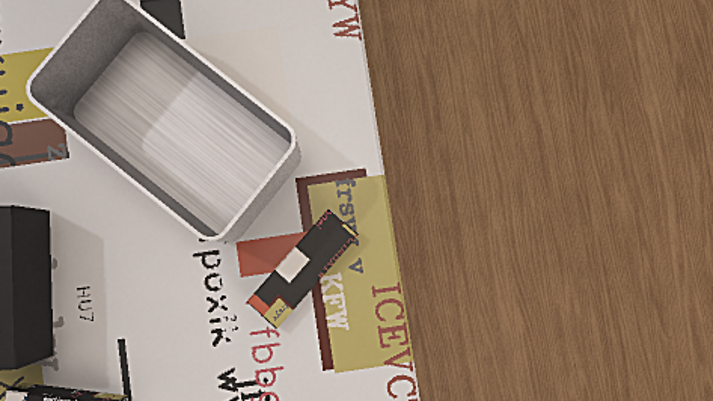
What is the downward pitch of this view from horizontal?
86°
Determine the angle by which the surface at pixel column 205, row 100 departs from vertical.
90°
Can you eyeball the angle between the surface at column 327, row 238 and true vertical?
90°
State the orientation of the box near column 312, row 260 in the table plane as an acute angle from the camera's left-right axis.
49°
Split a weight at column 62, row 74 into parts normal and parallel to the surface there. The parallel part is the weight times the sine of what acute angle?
90°
